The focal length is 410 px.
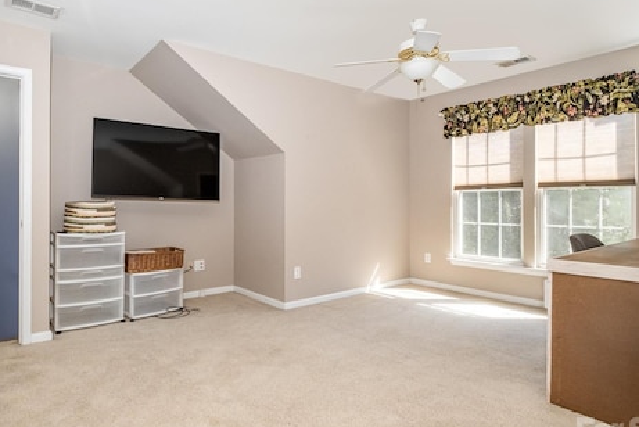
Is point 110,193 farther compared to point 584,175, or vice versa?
point 584,175

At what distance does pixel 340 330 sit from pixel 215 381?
1327 millimetres

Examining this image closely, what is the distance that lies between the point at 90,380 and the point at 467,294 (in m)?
3.98

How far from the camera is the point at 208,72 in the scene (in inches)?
139

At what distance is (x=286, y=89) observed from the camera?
4.12 metres

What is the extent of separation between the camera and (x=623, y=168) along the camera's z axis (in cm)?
391

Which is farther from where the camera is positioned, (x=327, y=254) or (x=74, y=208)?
(x=327, y=254)

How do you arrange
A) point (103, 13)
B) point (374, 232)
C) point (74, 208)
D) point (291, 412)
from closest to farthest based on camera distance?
point (291, 412)
point (103, 13)
point (74, 208)
point (374, 232)

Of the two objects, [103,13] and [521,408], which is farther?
[103,13]

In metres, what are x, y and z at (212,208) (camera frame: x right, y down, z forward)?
(-1.23, -0.06, 4.58)

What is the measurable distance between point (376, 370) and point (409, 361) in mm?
305

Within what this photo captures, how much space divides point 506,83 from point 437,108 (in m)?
0.83

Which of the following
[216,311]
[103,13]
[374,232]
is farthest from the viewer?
[374,232]

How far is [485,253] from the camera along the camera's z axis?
492cm

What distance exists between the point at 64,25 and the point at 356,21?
7.14 feet

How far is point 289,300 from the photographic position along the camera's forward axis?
4.15 meters

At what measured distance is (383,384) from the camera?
2.50 meters

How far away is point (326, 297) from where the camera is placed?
4487 millimetres

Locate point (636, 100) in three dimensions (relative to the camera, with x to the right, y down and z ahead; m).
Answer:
(2.64, -0.95, 3.74)

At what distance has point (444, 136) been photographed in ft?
16.8

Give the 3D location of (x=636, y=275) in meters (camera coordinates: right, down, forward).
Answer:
(1.46, 0.28, 2.09)

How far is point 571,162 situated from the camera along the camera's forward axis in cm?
423

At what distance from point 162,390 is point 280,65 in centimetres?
302
